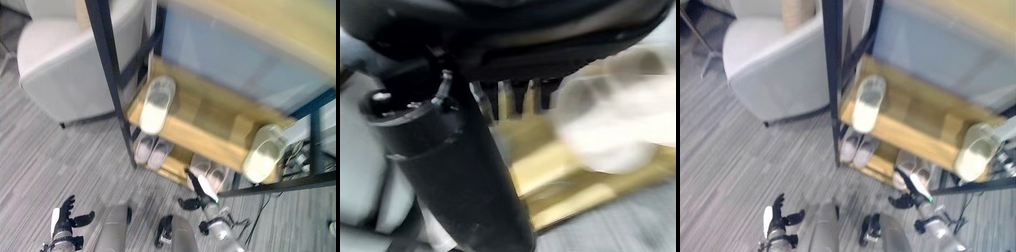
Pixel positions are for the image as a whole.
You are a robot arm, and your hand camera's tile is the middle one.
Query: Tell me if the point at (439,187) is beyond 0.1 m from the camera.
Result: no
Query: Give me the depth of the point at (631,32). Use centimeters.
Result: 5.4 cm
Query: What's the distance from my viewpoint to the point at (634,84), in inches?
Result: 12.6 in
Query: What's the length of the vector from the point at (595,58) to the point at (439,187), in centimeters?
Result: 5.9 cm
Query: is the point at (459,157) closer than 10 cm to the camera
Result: yes
